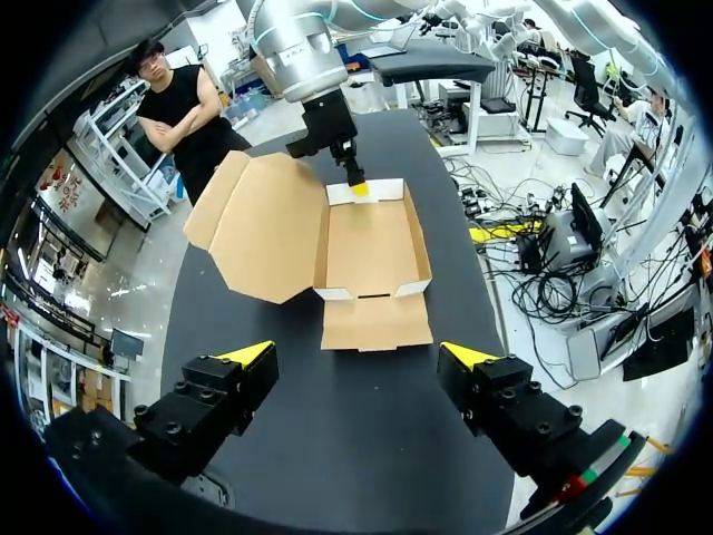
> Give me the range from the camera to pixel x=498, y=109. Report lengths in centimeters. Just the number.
125.2
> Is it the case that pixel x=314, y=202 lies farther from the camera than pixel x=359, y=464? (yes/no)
Yes.
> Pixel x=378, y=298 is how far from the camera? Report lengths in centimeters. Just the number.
32.3
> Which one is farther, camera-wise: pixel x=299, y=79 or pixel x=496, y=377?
pixel x=299, y=79
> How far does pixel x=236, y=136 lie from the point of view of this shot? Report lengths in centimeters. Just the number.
107.4
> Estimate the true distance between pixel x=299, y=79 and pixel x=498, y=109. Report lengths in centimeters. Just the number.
176.9
